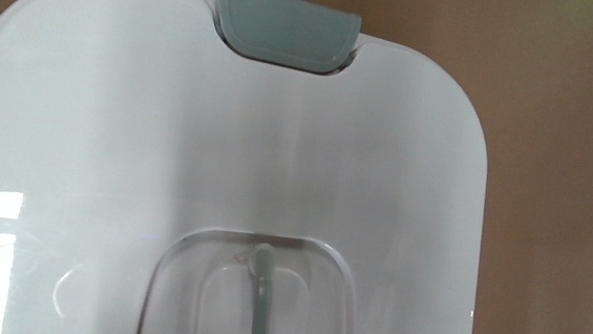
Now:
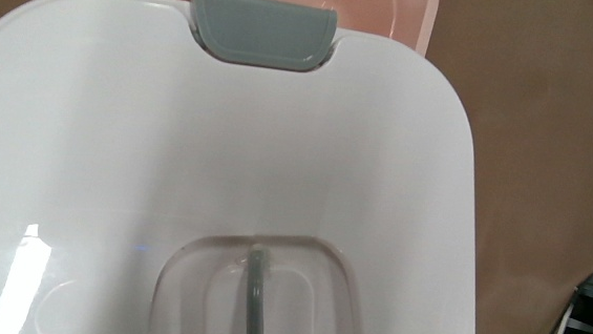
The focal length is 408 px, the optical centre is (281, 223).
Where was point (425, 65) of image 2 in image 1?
moved
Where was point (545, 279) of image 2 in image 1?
out of view
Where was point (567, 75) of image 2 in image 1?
out of view
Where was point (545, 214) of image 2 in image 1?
out of view
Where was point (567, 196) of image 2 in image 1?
out of view
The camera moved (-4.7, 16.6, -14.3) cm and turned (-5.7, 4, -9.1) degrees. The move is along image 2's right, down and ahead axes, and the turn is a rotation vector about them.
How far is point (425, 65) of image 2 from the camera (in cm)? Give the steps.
In image 1: it moved, so can't triangulate
Depth: about 20.6 cm
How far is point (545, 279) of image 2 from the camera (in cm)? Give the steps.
In image 1: out of view, so can't triangulate
Depth: about 67.3 cm
